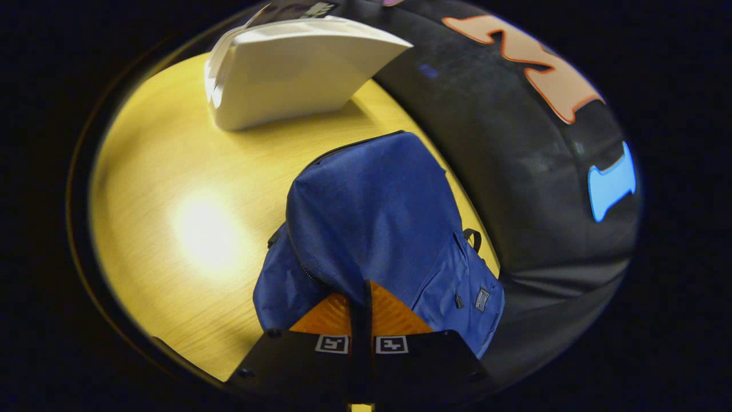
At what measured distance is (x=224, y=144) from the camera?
0.145 meters

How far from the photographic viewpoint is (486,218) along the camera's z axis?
0.464m

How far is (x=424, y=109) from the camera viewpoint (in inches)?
16.69

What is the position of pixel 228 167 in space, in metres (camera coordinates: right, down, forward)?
(-0.136, -0.049, 0.142)

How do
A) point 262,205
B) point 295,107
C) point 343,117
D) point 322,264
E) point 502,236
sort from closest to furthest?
point 322,264 < point 262,205 < point 295,107 < point 343,117 < point 502,236

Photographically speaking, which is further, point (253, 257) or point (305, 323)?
point (253, 257)

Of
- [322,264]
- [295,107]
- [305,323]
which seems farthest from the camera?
[295,107]

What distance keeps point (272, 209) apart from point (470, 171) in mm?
468

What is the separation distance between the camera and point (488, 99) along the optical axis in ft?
0.870

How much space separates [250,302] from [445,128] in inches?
21.48

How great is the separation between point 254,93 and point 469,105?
428 millimetres

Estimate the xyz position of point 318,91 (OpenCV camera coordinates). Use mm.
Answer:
(-62, -182, 193)

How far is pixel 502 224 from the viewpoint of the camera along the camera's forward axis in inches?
16.61

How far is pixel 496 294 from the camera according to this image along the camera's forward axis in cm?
24.2

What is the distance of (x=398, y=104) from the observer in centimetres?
48.1

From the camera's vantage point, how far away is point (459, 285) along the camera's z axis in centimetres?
21.8

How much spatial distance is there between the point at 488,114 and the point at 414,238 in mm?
368

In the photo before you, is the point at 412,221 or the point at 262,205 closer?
the point at 262,205

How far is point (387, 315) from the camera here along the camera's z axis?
0.094 meters

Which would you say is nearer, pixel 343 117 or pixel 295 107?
pixel 295 107

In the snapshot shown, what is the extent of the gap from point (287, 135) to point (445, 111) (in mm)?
395

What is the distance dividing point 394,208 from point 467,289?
183mm

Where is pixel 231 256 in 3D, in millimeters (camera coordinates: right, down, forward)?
(-109, 41, 117)
